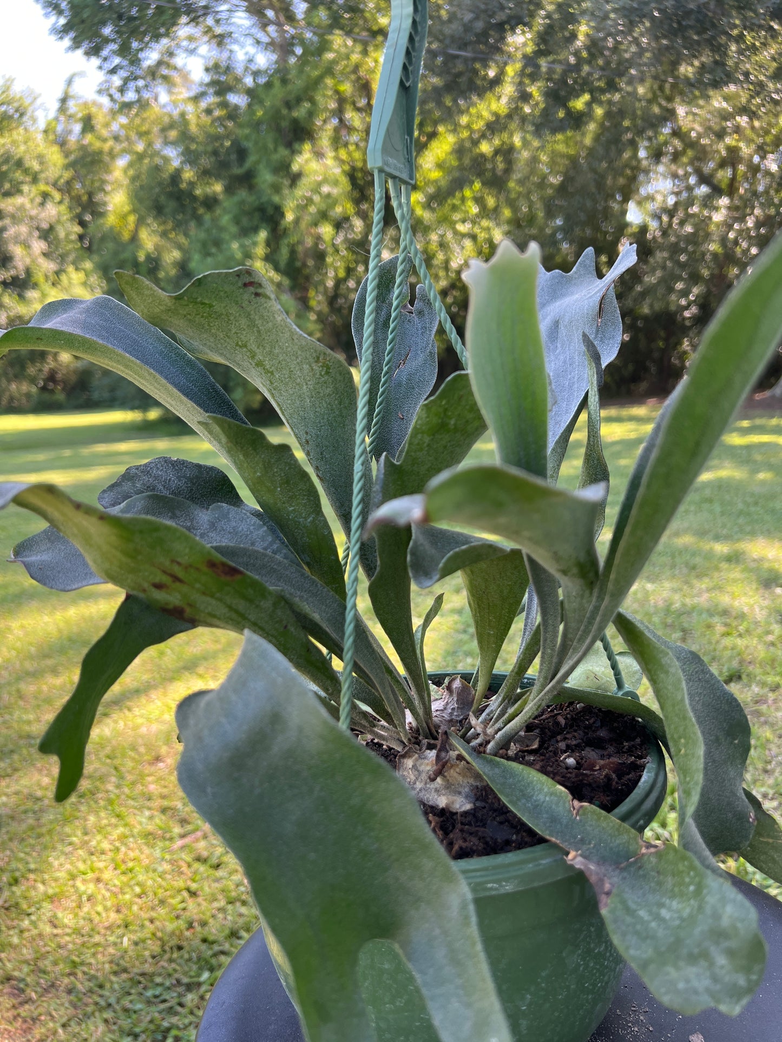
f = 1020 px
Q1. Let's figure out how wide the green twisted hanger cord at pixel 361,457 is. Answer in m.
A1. 0.005 m, roughly.

